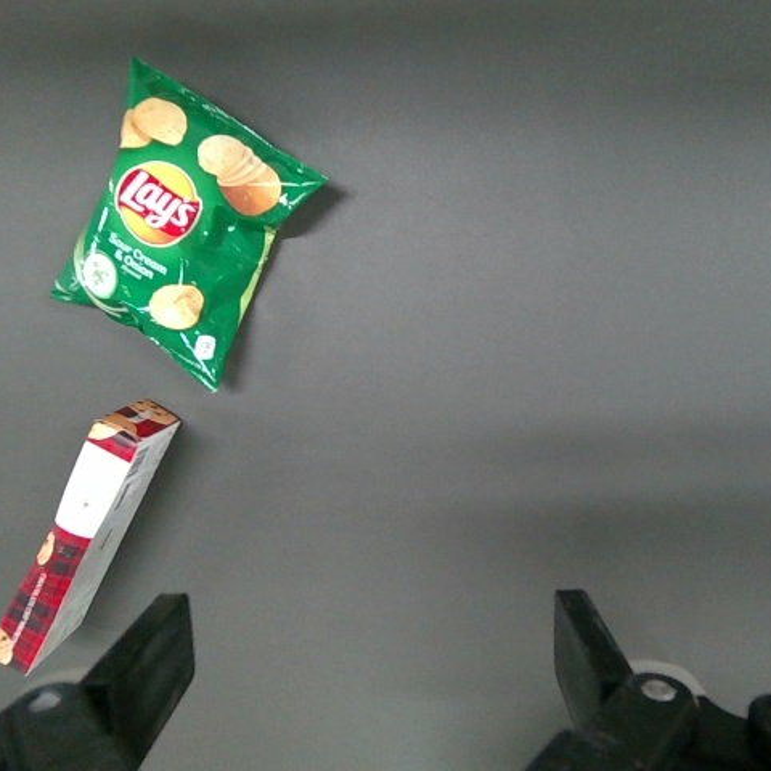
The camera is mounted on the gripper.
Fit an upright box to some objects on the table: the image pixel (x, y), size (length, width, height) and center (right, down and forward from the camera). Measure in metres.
- green chip bag: [175, 248], [0.196, 0.165, 0.079], [-0.166, -0.126, 0.512] m

